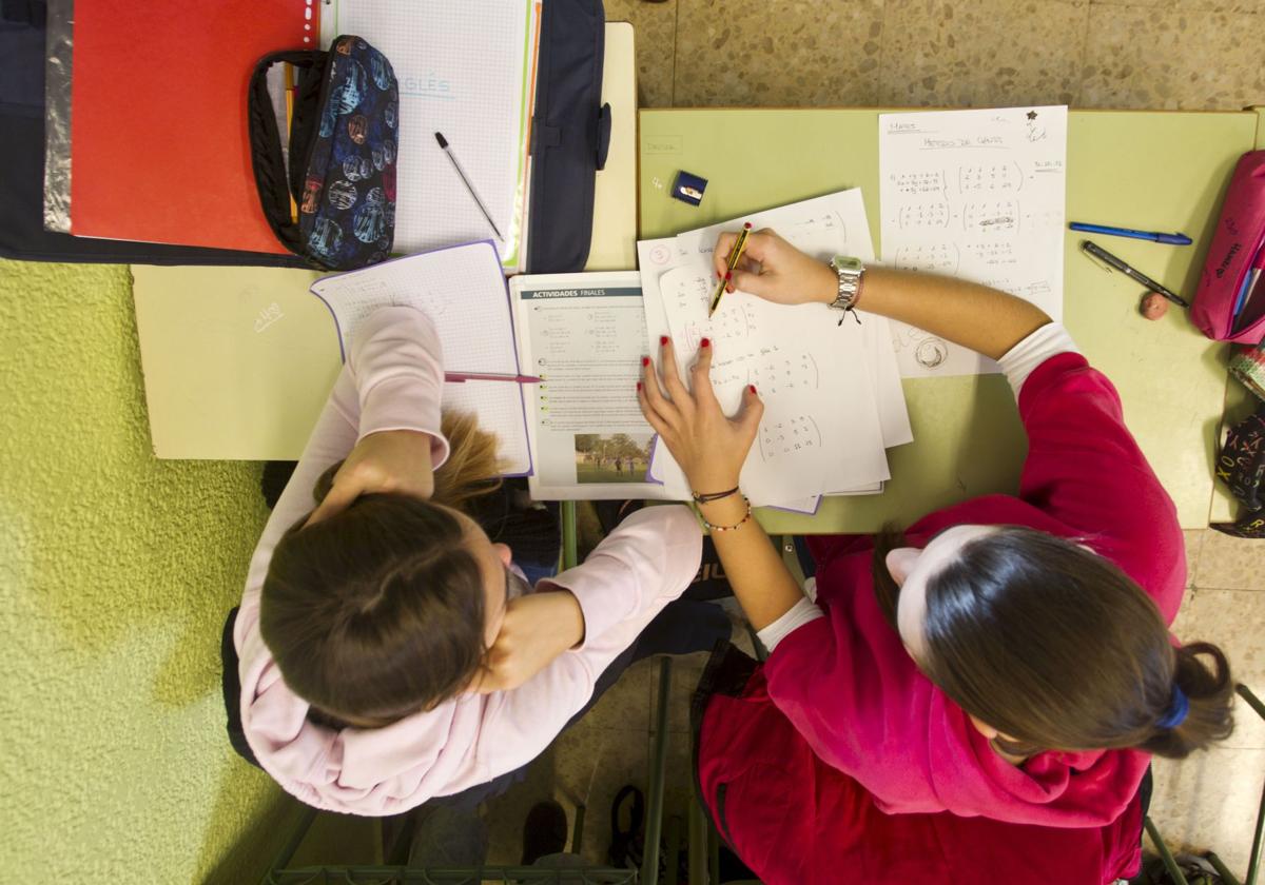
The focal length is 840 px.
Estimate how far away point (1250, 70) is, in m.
1.35
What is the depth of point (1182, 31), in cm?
134.4
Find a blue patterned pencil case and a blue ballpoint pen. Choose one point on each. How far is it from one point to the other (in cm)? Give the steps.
Blue patterned pencil case: pixel (330, 154), depth ~ 80.5 cm
Blue ballpoint pen: pixel (1131, 233), depth ~ 96.0 cm
Offset across the image ~ 86.5 cm
Depth offset = 96.0 - 80.5 = 15.5 cm
Total distance = sqrt(offset across the image**2 + depth offset**2) = sqrt(86.5**2 + 15.5**2) = 87.9 cm
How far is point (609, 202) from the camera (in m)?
0.97
